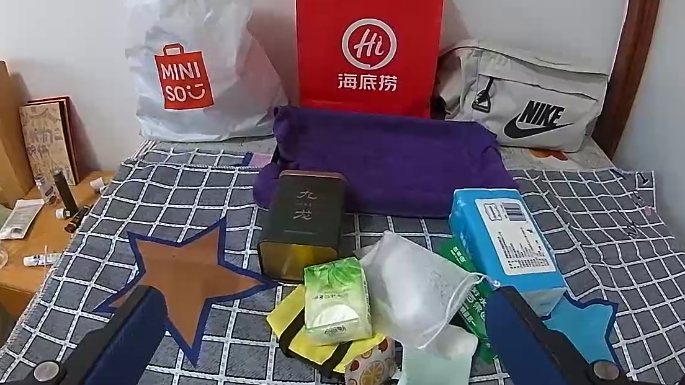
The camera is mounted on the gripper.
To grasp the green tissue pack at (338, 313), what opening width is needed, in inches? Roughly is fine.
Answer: 2 in
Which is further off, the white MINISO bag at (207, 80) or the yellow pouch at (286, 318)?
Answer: The white MINISO bag
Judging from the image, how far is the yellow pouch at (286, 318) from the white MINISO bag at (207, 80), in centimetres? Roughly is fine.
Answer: 35 cm
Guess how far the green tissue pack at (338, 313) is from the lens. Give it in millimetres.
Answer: 305 mm
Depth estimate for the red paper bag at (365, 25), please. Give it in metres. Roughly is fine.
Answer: 0.55 m
